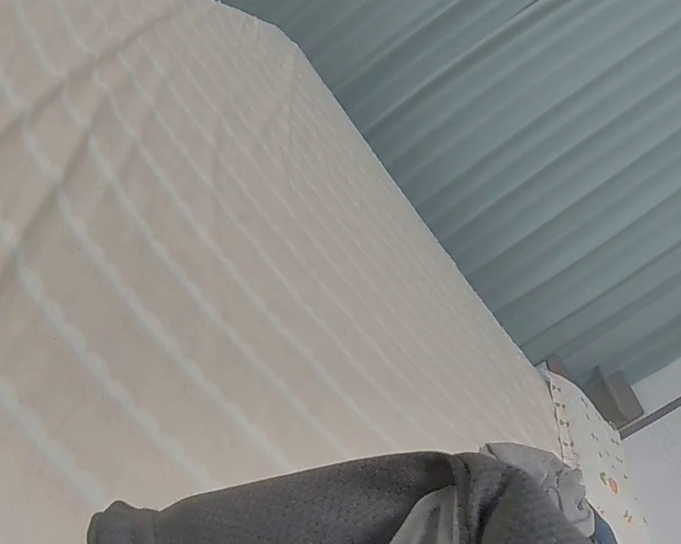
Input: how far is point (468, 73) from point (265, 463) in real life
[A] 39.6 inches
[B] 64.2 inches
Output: [B] 64.2 inches
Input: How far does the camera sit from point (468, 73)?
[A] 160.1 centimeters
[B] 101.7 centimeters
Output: [A] 160.1 centimeters
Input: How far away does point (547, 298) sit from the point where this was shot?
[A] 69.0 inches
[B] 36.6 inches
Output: [A] 69.0 inches
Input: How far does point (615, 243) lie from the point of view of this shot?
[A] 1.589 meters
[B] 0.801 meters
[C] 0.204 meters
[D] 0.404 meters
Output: [A] 1.589 meters
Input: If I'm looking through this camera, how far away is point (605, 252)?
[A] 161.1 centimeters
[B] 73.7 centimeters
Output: [A] 161.1 centimeters
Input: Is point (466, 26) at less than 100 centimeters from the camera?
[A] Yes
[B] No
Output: [B] No
